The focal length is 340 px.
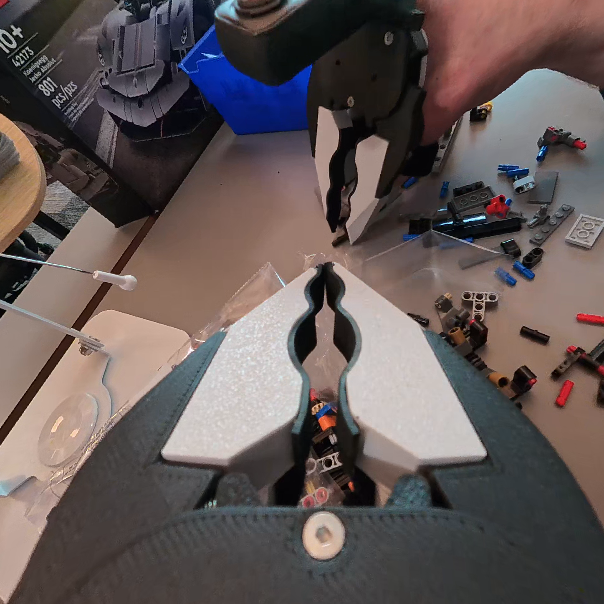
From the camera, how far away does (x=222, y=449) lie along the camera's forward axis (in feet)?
0.22

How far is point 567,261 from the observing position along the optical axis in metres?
0.22

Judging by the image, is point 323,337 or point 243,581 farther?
point 323,337

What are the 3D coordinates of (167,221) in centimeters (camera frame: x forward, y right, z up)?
(44.7, -16.8, 10.5)

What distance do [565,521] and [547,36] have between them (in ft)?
0.83

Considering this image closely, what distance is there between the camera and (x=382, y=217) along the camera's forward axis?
1.000 ft

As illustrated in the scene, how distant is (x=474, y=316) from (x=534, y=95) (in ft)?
0.80

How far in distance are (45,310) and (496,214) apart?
0.52 m

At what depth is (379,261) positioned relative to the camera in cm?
28.1

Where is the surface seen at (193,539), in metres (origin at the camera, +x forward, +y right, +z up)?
(0.050, -0.015, -0.034)

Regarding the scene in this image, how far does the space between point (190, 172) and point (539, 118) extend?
0.42 m

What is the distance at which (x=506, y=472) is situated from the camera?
0.191 feet

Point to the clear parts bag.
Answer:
(425, 257)

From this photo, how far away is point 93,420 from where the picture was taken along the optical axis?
30.9 centimetres

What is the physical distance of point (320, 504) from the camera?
0.566ft

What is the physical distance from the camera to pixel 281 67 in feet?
0.49
